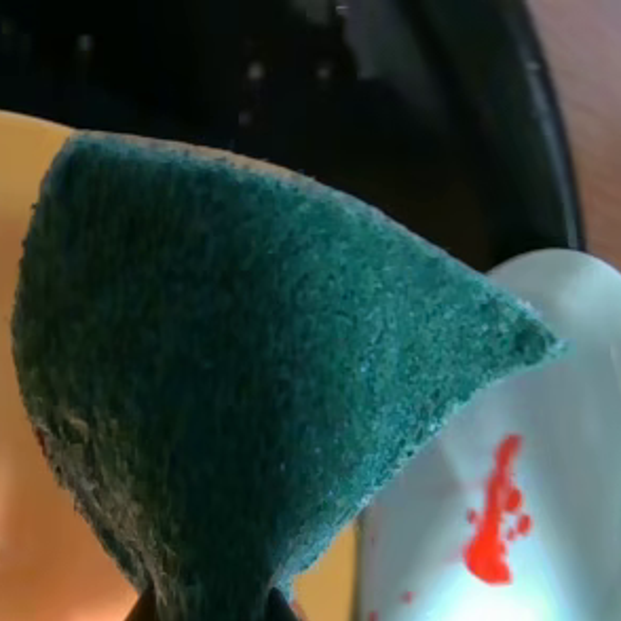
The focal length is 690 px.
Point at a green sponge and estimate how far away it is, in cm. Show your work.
Pixel: (227, 381)
Edges: (45, 179), (368, 498)
Apparent span = sqrt((368 - 45)^2 + (498 - 179)^2) = 454 px
True span ≈ 5.4 cm
Depth = focal length * true span / apparent span = 690 * 5.4 / 454 = 8.2 cm
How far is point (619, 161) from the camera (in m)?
0.347
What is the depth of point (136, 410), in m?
0.077
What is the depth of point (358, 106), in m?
0.196
